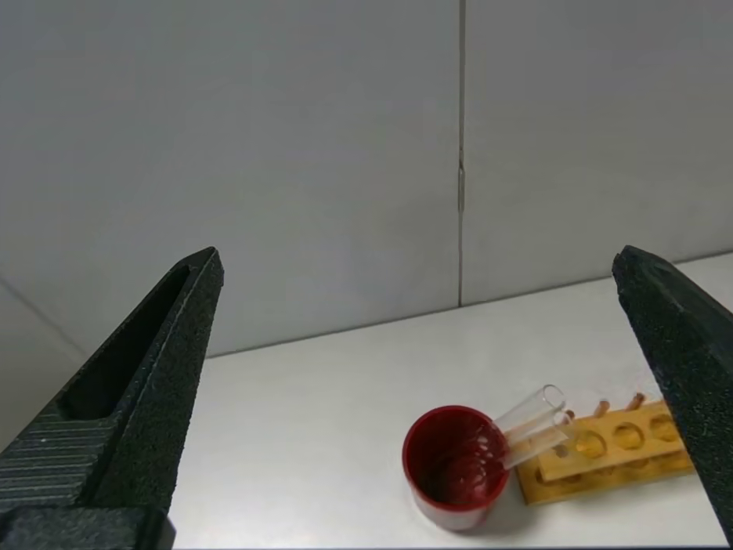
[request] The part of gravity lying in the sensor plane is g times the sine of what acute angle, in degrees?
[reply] 39 deg
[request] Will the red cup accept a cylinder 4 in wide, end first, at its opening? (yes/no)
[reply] No
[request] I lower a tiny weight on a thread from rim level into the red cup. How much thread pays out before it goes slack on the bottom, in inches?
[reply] 3 in
